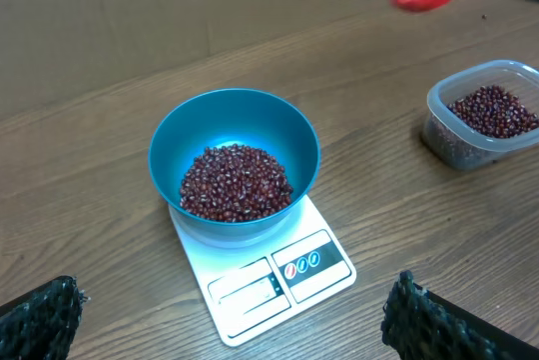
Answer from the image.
fingertip distance (the scale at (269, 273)): 246 mm
gripper tip distance to the bowl at (243, 116): 306 mm
